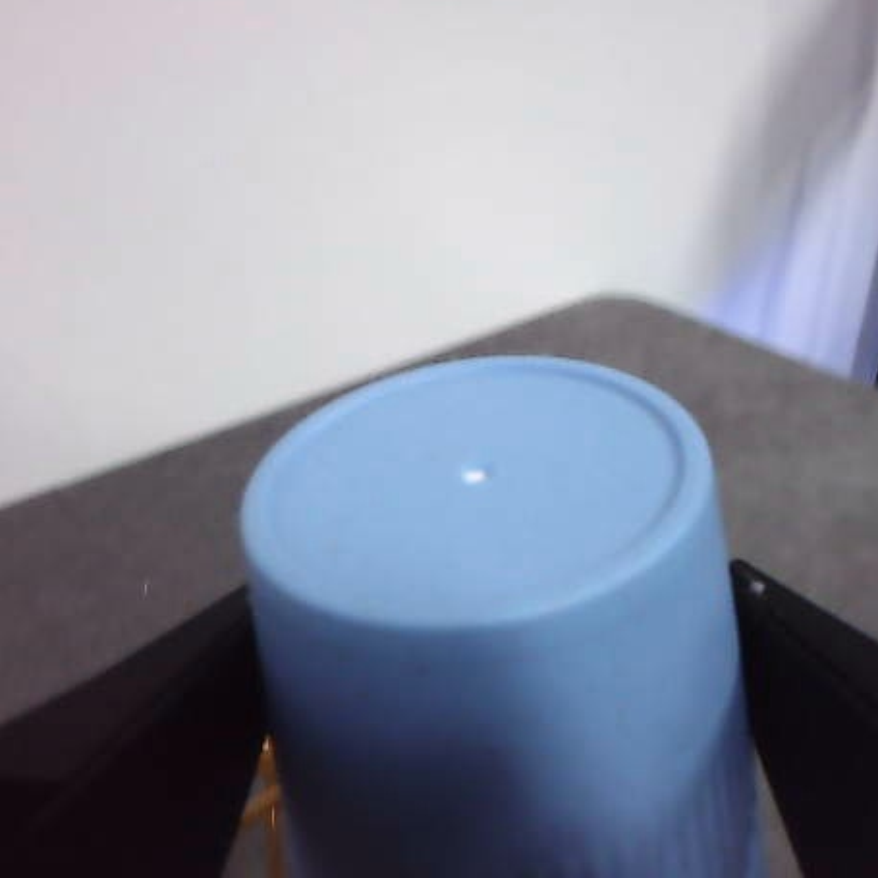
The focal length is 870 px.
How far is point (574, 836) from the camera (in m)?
0.093
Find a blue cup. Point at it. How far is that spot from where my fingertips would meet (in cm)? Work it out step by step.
Where the fingertips would meet: pixel (505, 593), depth ≈ 13.3 cm
Blue cup: pixel (494, 616), depth ≈ 8.4 cm
Ahead = object depth − fingertip depth = 8.4 − 13.3 = -4.9 cm
Right of the fingertips ≈ -0.1 cm
Down from the fingertips ≈ -0.8 cm
Distance = √(ahead² + right² + down²) = √((-4.9)² + (-0.1)² + (-0.8)²) = 5.0 cm
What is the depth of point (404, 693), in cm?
8.7
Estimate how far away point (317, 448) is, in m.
0.108
